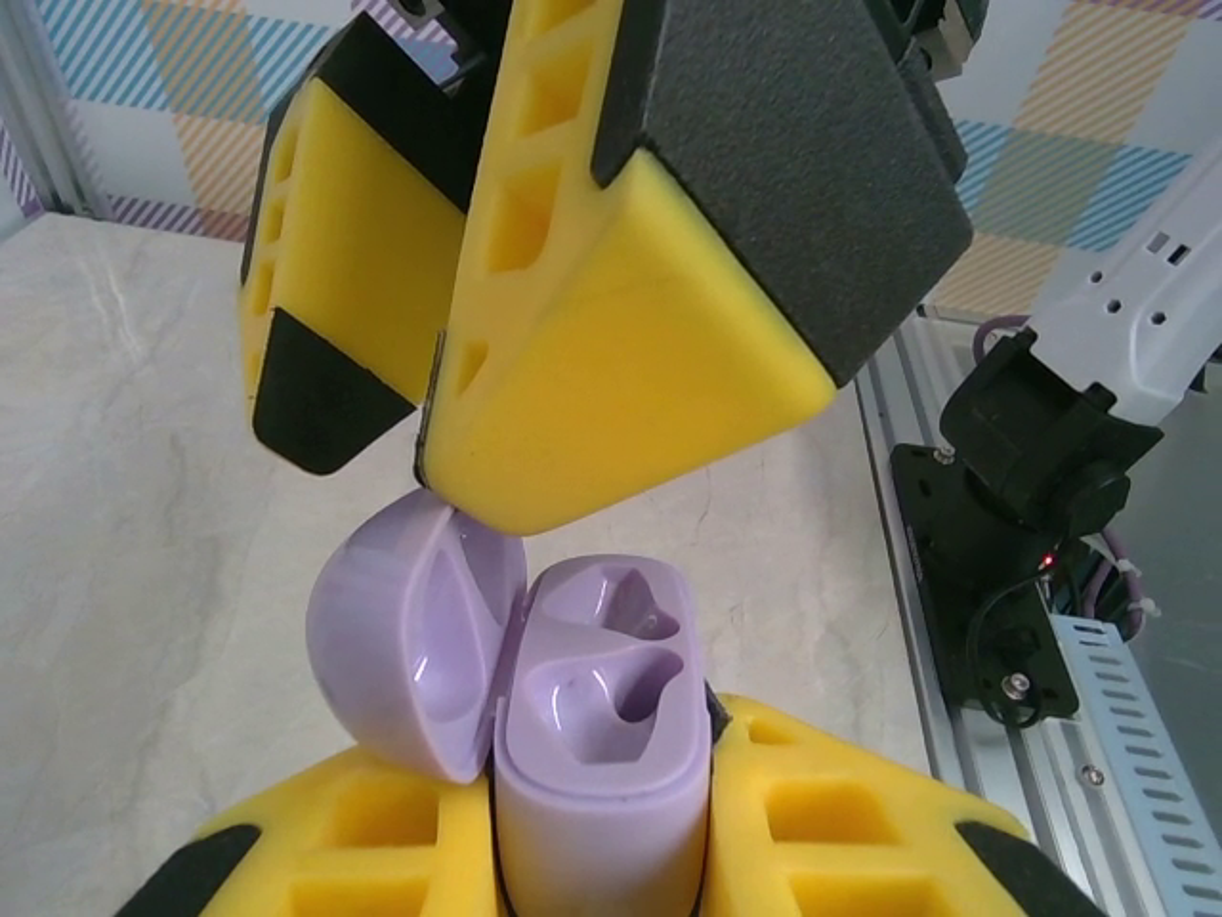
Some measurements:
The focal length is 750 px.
(1) Sorting the image centre and the lid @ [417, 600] by x descending, which comes first, the centre or the object?
Solution: the centre
(2) Suppose a toy car drives from the lid straight to the photo's right side. Does it have to cross the middle of the photo?
Solution: yes
